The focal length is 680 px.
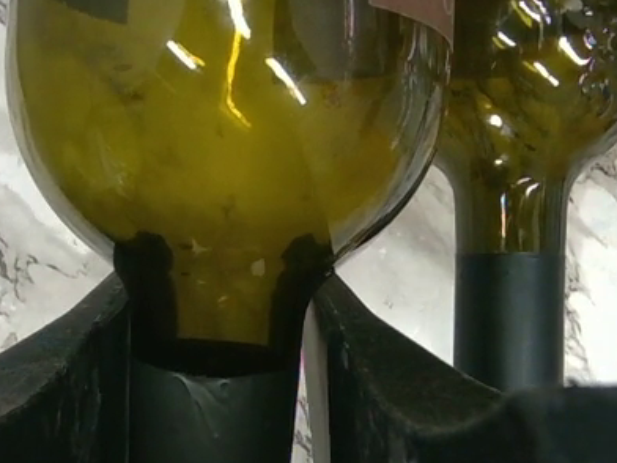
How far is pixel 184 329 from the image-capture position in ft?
0.380

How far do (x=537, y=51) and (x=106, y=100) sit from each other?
116mm

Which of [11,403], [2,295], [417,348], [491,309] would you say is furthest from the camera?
[2,295]

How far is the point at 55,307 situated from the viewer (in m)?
0.247

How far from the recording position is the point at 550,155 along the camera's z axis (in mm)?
179

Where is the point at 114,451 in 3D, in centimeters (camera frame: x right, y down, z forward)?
(-3.1, 3.5, 10.8)

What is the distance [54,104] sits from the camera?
104 millimetres

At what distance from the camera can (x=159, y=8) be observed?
0.099 metres

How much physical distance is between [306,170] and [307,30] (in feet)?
0.071

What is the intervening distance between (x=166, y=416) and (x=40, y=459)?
44 millimetres

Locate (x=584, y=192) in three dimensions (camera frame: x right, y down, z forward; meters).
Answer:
(0.108, -0.016, 0.276)

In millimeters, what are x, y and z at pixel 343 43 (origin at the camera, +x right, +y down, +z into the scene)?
(5, -30, 106)

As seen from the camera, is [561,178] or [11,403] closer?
[11,403]

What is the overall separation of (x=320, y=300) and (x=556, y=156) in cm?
9.2

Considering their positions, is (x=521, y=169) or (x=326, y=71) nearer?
(x=326, y=71)

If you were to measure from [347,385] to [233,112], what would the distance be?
0.043 meters

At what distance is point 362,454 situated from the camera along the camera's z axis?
7.4cm

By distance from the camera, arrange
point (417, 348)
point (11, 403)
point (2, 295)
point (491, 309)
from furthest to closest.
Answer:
point (2, 295) > point (491, 309) > point (417, 348) > point (11, 403)

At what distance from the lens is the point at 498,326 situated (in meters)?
0.178

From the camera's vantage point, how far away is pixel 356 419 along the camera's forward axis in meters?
0.078

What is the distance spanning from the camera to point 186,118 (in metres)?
0.102

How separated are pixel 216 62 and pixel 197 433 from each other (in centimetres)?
6.0
